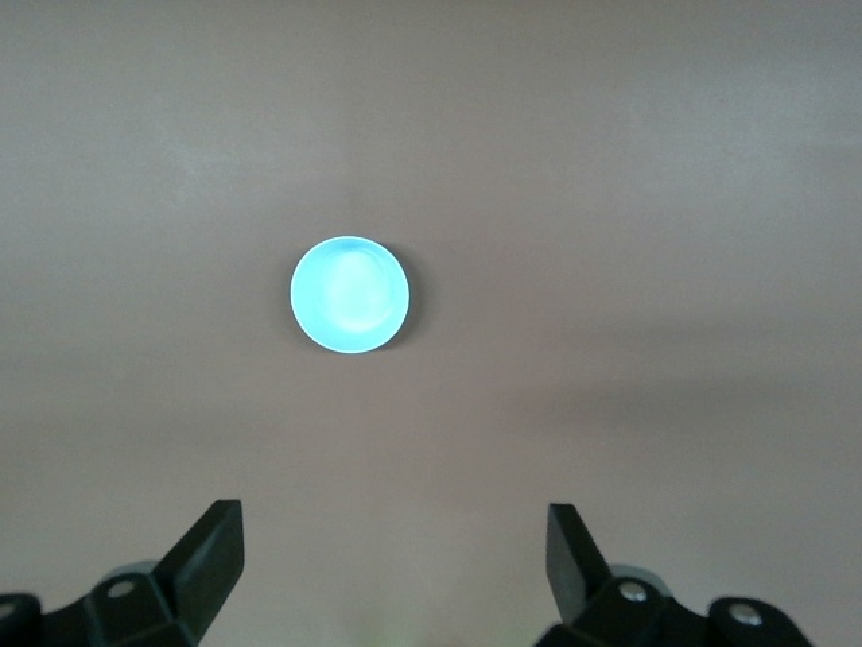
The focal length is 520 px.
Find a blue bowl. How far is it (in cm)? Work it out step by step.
Pixel: (348, 286)
Edge pixels: (291, 294), (408, 294)
Size in the image = 408 - 291 = 117 px
Physical size ~ 12.1 cm
Distance from the camera = focal length * physical size / size in the image = 520 * 12.1 / 117 = 53.8 cm
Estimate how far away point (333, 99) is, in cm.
53.2
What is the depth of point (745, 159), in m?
0.537
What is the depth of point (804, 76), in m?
0.522
